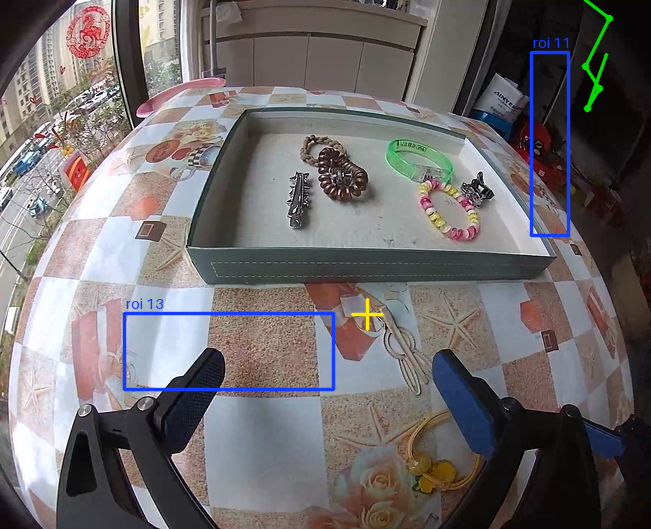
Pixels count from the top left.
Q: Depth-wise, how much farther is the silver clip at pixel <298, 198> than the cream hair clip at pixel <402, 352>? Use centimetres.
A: 4.5 centimeters
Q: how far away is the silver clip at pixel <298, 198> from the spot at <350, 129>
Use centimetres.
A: 14.8 centimeters
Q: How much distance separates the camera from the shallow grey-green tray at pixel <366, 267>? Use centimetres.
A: 14.4 centimeters
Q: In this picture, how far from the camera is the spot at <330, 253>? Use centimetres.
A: 12.9 centimeters
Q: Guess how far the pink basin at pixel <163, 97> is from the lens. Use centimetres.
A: 71.9 centimeters
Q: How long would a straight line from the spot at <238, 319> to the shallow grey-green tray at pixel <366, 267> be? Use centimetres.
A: 8.1 centimeters
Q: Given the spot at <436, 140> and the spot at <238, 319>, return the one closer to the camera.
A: The spot at <238, 319>
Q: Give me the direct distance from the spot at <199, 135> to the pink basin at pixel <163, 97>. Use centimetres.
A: 98.3 centimeters
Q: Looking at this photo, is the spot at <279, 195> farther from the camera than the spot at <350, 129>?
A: No
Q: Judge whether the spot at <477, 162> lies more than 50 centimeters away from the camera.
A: No
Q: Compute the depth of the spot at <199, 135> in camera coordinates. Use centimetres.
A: 24.2 centimeters
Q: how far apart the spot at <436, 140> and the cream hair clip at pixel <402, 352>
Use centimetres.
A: 27.9 centimeters
